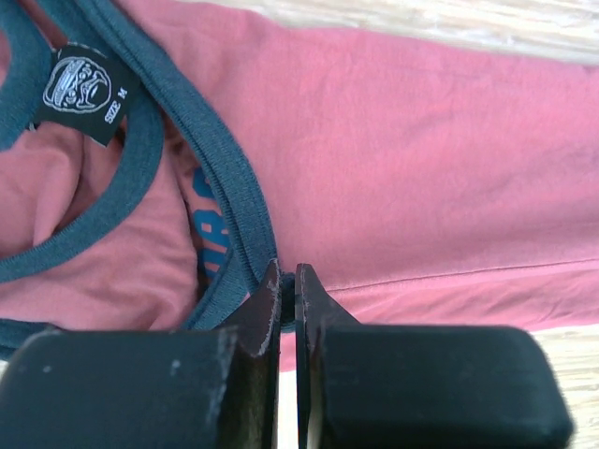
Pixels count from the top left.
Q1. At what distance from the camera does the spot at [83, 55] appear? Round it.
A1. 16 centimetres.

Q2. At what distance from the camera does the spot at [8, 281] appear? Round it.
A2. 18 centimetres.

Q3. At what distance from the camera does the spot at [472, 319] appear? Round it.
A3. 25 centimetres.

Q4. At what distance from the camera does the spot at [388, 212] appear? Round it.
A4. 22 centimetres.

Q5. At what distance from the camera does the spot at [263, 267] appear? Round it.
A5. 18 centimetres.

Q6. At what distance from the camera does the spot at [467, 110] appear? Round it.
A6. 23 centimetres.

